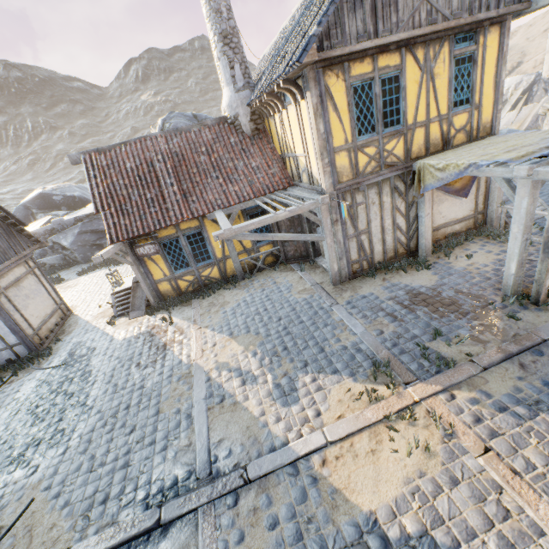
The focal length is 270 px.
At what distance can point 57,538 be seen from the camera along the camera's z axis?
4.42 meters

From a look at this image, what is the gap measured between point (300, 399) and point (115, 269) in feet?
22.0

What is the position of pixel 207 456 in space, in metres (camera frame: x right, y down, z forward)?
(-1.22, 3.30, 4.97)

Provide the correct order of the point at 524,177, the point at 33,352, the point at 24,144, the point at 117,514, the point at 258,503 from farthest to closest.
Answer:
1. the point at 24,144
2. the point at 33,352
3. the point at 524,177
4. the point at 117,514
5. the point at 258,503

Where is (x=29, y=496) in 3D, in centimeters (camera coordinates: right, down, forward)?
(-461, 417, 517)

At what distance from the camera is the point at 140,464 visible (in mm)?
5172

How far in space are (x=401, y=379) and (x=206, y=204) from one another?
7898 millimetres

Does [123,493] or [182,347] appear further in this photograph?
[182,347]

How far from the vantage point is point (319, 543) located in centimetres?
359

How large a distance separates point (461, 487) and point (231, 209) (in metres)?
8.97

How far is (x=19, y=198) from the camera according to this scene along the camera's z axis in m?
44.0

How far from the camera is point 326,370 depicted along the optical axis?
19.8ft

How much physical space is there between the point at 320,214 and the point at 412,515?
6.51m

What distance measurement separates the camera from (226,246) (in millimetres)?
10570

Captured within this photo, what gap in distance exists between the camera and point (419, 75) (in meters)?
7.10

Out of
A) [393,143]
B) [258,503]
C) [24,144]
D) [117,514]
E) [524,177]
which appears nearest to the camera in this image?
[258,503]

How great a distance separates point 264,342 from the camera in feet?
24.1

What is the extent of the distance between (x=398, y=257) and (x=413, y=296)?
2098 mm

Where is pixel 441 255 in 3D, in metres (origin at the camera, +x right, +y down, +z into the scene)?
(5.44, -0.63, 8.95)

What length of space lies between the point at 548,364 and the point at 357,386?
336 cm

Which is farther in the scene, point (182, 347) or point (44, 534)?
point (182, 347)

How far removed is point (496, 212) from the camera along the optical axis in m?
9.09
